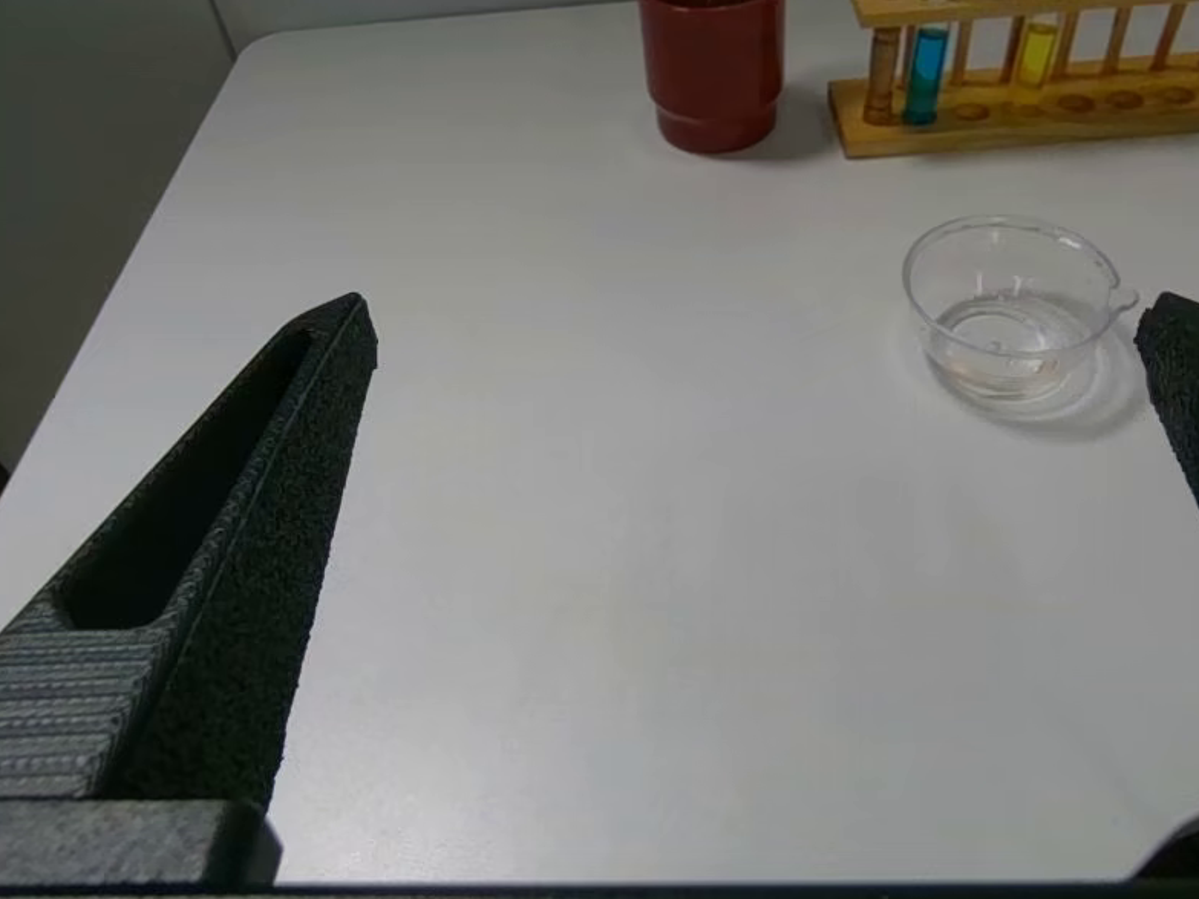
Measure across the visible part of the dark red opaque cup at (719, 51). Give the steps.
Real size ≈ 7.2 cm
Opposite edges: (644, 49), (782, 53)
Apparent size = √((782 − 644)² + (53 − 49)²) = 138 px
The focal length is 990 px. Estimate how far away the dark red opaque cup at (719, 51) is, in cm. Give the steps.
Depth = focal length × real size / apparent size = 990 × 7.2 / 138 = 51.7 cm
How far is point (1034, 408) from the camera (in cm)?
40.4
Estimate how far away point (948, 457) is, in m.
0.39
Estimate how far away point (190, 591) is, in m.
0.08
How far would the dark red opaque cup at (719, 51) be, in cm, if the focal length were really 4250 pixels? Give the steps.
Depth = focal length × real size / apparent size = 4250 × 7.2 / 138 = 221.7 cm
